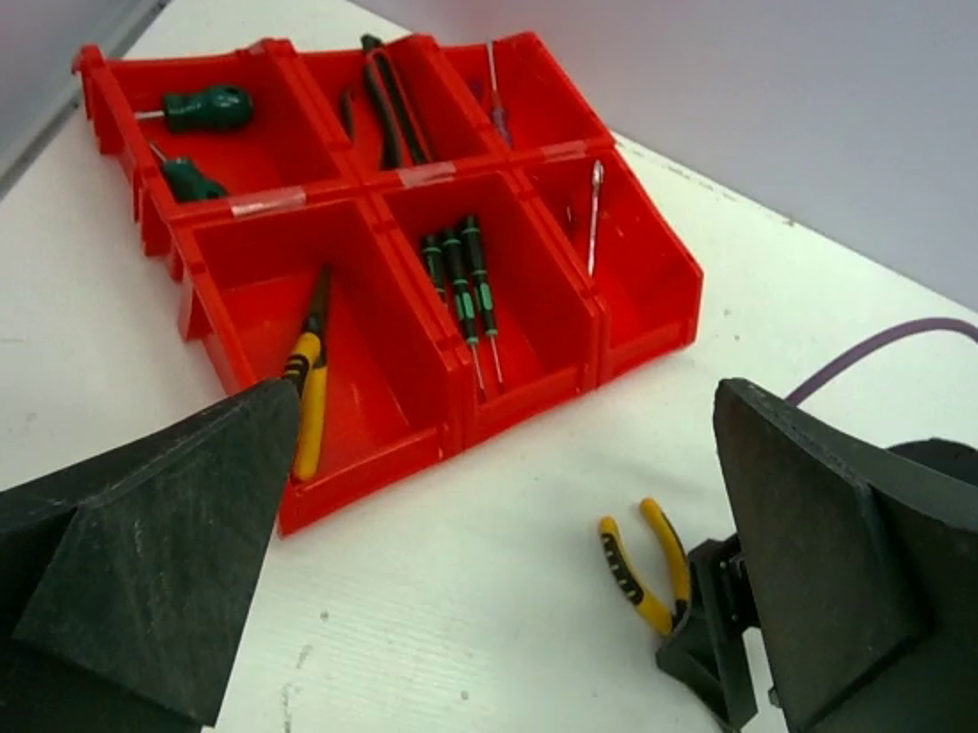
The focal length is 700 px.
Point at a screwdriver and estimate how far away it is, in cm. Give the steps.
Position in the image: (219, 109)
Edge pixels: (151, 111), (253, 107)
Apparent span = √((253 - 151)² + (111 - 107)²) = 102 px
Actual span ≈ 6.8 cm
Depth = focal length · actual span / apparent span = 700 · 6.8 / 102 = 46.7 cm
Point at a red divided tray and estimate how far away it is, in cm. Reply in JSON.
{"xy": [310, 203], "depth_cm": 42.2}
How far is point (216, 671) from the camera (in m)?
0.112
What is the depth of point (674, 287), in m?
0.578
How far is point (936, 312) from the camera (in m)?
0.833
